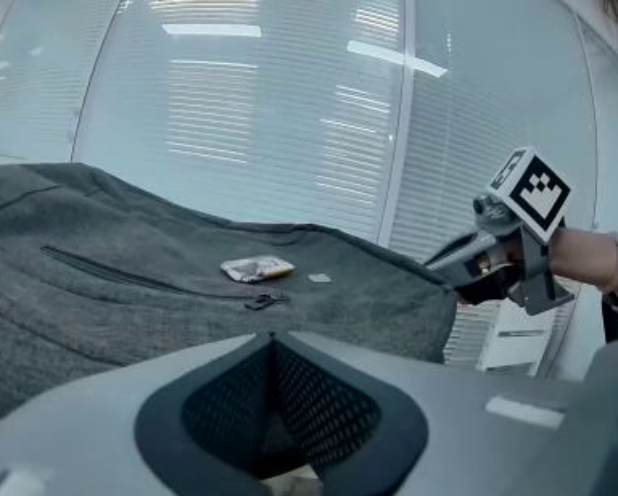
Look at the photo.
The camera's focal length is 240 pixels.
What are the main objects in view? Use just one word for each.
Backpack, packet, zipper, gripper, marker, blinds

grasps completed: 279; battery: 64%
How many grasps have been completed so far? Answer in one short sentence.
279 grasps have been completed.

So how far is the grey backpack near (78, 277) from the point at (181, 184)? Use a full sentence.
In the real scene, the grey backpack near (78, 277) and the point at (181, 184) are separated by 662mm, point to point.

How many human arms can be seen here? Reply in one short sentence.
One arm is visible, at the right edge.

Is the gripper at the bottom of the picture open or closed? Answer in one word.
Closed

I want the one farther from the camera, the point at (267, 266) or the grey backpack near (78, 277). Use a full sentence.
Of the two, the point at (267, 266) and the grey backpack near (78, 277), the farther is the point at (267, 266).

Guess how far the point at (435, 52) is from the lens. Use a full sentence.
Seen from the camera, the point at (435, 52) lies at a depth of 646mm.

